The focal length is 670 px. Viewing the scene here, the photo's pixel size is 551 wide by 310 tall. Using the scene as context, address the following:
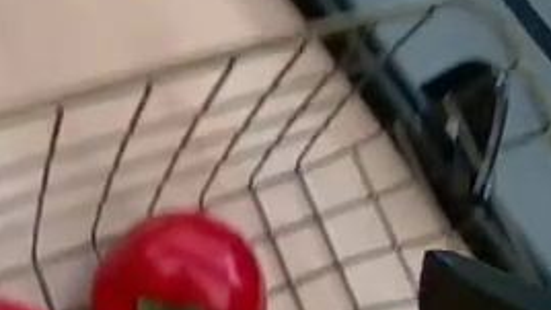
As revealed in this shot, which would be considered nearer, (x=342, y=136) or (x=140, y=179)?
(x=140, y=179)

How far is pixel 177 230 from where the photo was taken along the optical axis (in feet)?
0.859

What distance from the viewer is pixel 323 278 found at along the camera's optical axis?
352 mm

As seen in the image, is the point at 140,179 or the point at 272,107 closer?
the point at 140,179

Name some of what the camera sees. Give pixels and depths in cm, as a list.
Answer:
- red tomato (175, 290): 25.1 cm

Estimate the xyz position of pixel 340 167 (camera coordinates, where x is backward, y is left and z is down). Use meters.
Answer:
(-0.376, -0.033, 0.007)

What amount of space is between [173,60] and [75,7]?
58 mm

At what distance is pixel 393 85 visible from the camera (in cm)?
39.4

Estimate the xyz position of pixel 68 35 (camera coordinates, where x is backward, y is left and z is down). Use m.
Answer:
(-0.327, 0.104, -0.061)

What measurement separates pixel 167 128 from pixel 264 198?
0.202ft

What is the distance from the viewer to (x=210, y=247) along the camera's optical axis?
0.856ft

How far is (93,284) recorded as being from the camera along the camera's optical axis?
0.266 meters

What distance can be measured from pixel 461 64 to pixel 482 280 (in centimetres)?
32.8

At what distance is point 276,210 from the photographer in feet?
1.150

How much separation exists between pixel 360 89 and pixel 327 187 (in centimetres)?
6.3

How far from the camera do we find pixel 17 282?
0.915 ft

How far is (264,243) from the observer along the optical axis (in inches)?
13.44
